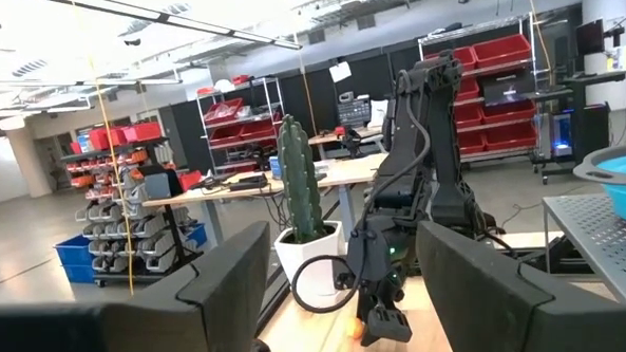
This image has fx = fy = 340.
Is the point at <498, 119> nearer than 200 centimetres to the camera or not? no
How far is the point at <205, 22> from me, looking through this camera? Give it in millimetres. The depth is 4186 millimetres.
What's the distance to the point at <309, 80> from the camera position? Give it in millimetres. I'd say 4910 millimetres.
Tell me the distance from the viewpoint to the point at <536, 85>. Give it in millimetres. It's about 3691 millimetres away.
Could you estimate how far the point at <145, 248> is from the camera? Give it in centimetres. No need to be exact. 284 centimetres from the camera.
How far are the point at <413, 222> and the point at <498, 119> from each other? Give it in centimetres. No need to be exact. Somewhere around 400 centimetres.
